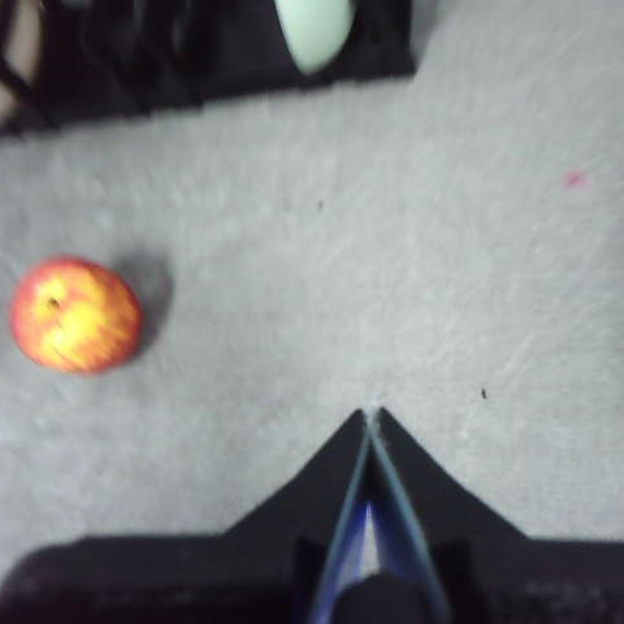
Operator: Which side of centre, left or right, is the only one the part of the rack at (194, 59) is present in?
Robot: left
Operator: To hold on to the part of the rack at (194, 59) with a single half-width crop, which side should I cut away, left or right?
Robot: right
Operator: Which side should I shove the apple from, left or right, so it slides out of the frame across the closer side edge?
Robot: right
